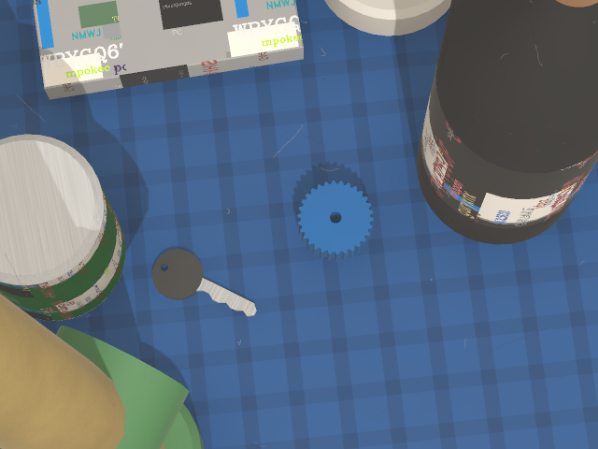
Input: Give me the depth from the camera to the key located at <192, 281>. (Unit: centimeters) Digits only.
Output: 95
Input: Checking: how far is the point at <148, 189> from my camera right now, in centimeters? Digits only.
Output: 96
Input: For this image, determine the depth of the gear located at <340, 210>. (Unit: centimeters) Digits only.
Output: 94
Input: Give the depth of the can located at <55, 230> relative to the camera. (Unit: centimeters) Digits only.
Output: 84
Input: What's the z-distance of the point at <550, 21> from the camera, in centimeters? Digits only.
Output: 68
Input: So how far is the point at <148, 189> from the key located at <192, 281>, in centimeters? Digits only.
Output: 6
